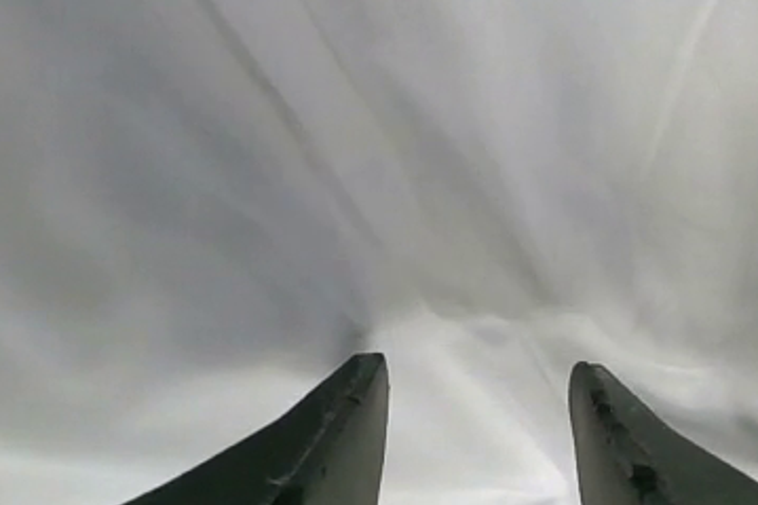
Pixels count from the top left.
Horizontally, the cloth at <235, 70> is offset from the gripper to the left.
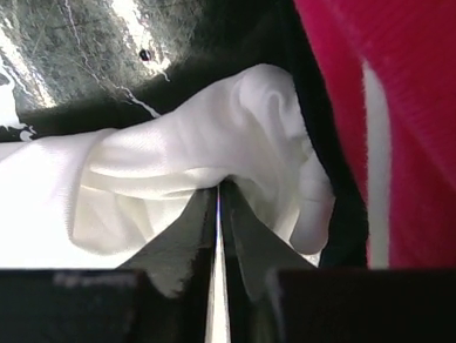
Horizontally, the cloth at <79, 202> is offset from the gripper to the left.
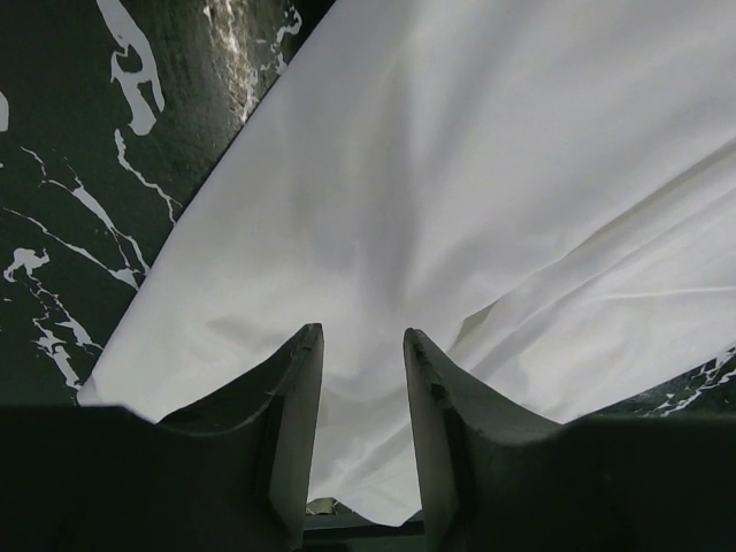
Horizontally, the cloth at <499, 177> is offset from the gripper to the right.
